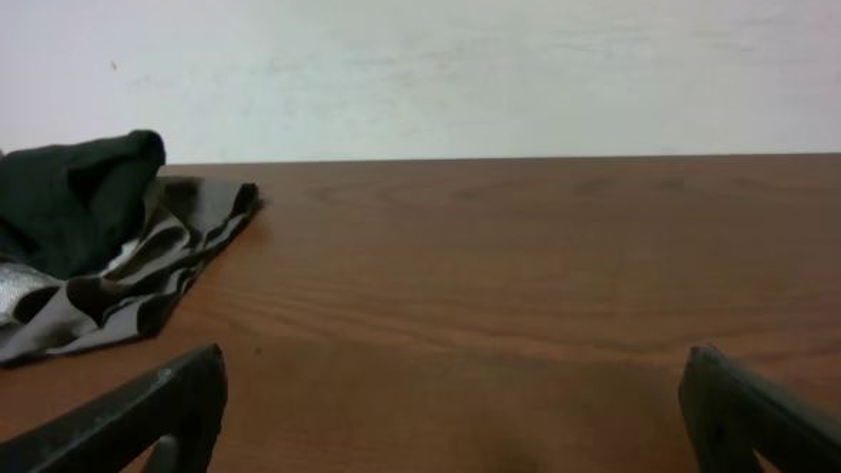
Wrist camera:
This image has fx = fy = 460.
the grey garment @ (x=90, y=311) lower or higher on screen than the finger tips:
higher
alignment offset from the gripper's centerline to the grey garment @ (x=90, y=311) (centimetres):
left 29.4 and down 15.3
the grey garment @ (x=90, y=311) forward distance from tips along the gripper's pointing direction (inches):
9.1
